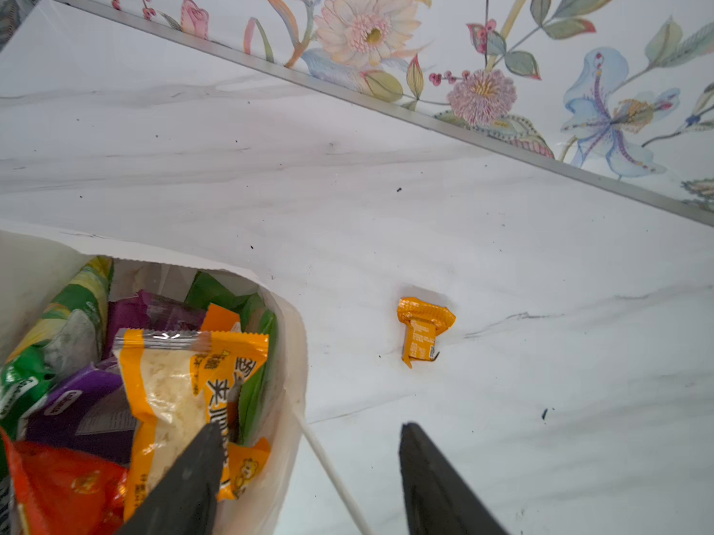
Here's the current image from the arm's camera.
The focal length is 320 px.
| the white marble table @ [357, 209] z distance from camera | 17.7 inches. |
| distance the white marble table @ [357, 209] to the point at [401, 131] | 5.6 inches. |
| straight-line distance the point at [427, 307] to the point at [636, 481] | 11.9 inches. |
